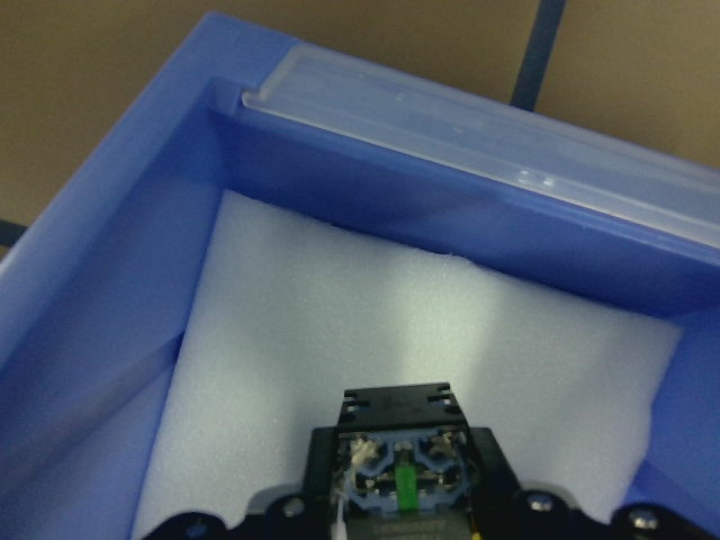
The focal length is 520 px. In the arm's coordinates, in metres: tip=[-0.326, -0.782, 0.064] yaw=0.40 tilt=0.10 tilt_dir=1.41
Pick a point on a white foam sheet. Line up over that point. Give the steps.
White foam sheet: at (311, 309)
Where the gripper would land: (400, 458)
Error right in the image: about -0.027 m
Error up in the image: about 0.043 m
Image right, in the arm's axes = (cos(yaw), sin(yaw)) = (cos(0.40), sin(0.40)) = (0.921, 0.389)
Image up, in the arm's axes = (-sin(yaw), cos(yaw)) = (-0.389, 0.921)
Move = error right * image right + error up * image up = -0.027 * (0.921, 0.389) + 0.043 * (-0.389, 0.921) = (-0.042, 0.029) m
Goal = tip + move = (-0.326, -0.782) + (-0.042, 0.029) = (-0.368, -0.753) m
Distance to move = sqrt((-0.042)^2 + 0.029^2) = 0.051 m
Lined up before moving (within 0.02 m)? 0.051 >= 0.02, so no
